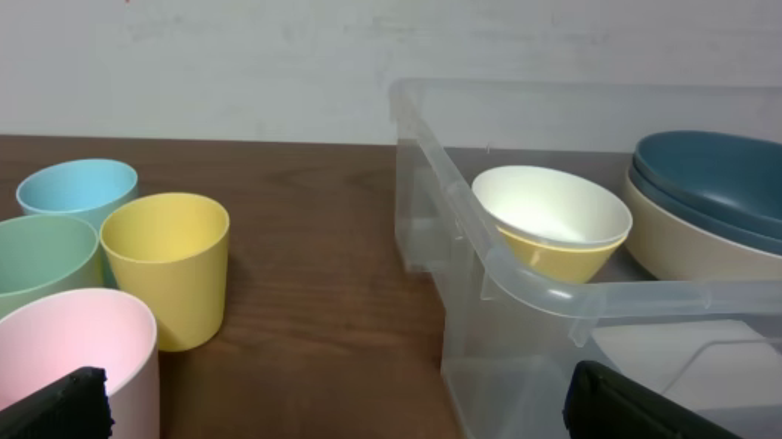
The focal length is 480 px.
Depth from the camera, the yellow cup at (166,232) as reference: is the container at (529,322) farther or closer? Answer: Closer
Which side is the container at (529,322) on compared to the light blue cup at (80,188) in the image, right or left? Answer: Right
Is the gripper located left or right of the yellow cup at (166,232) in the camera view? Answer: Right
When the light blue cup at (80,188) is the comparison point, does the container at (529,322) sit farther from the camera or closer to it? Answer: Closer
